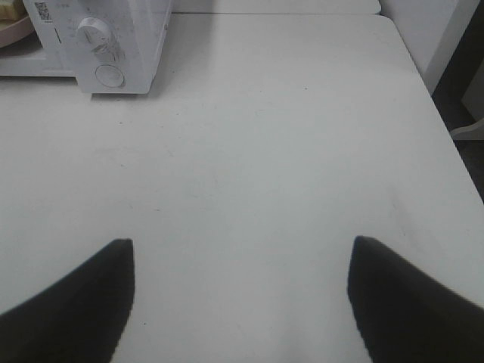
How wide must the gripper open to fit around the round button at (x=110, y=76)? 3.5 cm.
